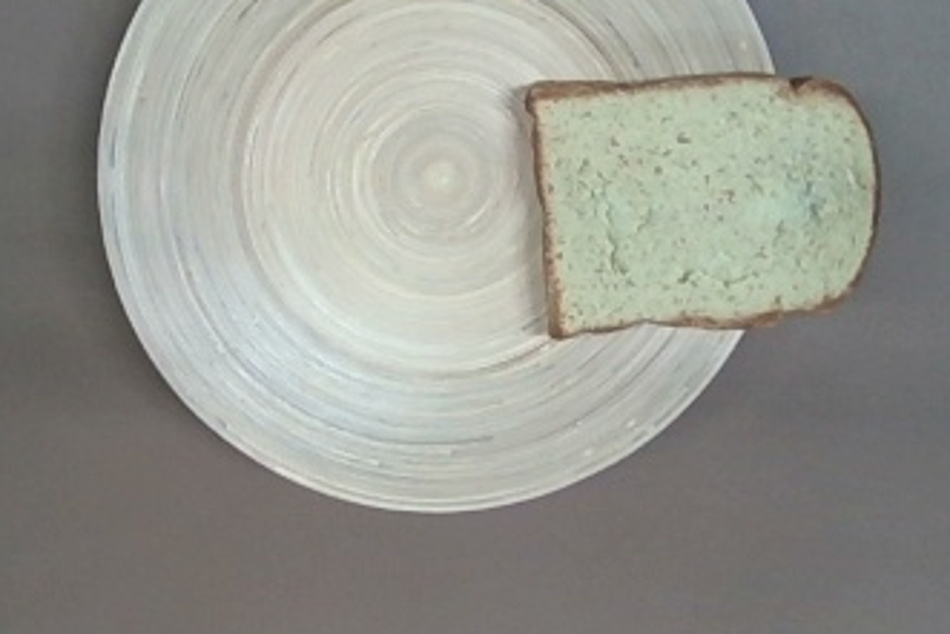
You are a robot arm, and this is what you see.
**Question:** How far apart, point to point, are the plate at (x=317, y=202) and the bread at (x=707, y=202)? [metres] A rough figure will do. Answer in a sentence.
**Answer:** The bread at (x=707, y=202) lies at a distance from the plate at (x=317, y=202) of about 0.17 metres.

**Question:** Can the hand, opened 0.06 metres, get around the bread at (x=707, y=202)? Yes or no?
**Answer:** No

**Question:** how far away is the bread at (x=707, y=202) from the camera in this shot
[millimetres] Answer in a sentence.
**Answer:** In camera coordinates, the bread at (x=707, y=202) has a depth of 480 millimetres.

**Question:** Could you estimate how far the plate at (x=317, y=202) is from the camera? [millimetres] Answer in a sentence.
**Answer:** The depth of the plate at (x=317, y=202) is 513 millimetres.

